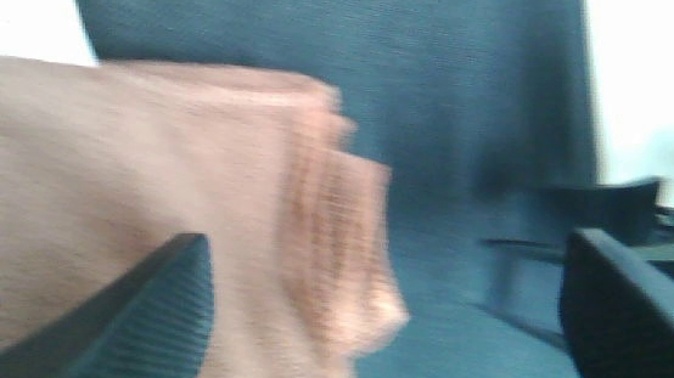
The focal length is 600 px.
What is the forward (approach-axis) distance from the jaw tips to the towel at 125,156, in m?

0.063 meters

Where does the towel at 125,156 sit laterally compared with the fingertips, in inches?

left by 3.0 inches

